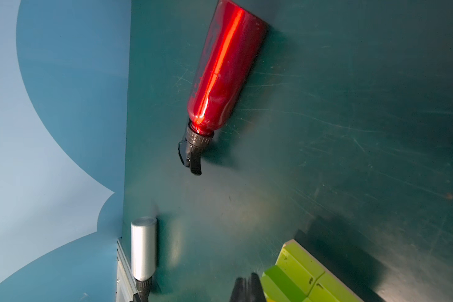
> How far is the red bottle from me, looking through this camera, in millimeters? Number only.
171
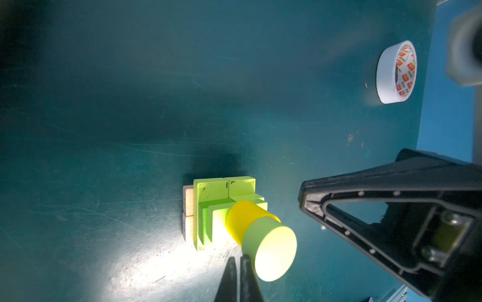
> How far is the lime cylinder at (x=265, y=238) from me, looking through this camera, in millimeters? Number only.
94
